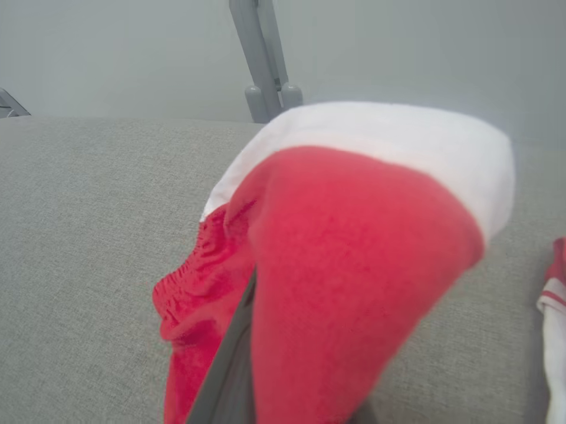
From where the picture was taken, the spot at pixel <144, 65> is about 64.9cm away.
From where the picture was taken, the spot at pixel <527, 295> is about 16.0cm away.
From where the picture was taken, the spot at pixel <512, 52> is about 37.3cm away.
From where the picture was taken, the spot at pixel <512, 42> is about 36.7cm away.
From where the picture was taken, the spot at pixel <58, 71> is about 77.3cm away.
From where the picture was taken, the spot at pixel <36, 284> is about 24.8cm away.
